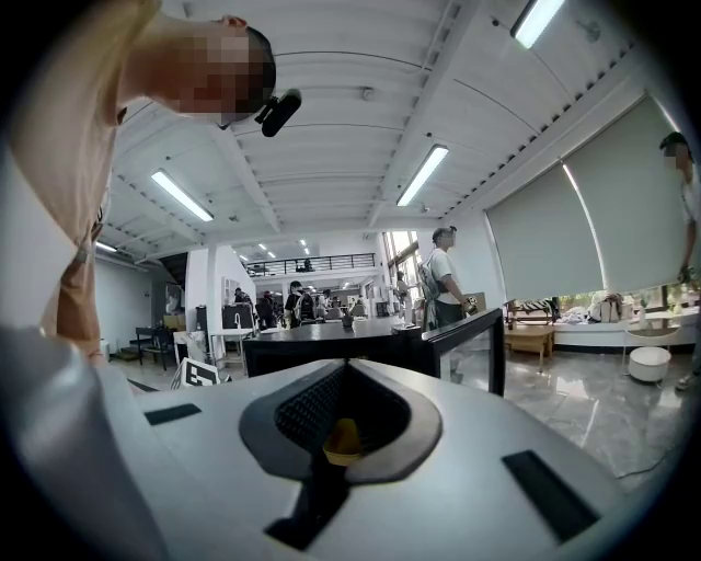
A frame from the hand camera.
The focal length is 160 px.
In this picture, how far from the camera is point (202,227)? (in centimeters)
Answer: 283.2 centimeters.
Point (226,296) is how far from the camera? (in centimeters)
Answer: 345.6 centimeters.
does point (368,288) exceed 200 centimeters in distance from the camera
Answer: Yep.
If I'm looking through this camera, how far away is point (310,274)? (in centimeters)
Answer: 399.9 centimeters.
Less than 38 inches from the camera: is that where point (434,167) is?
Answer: Nope.
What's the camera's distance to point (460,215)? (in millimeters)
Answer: 3222 millimeters.
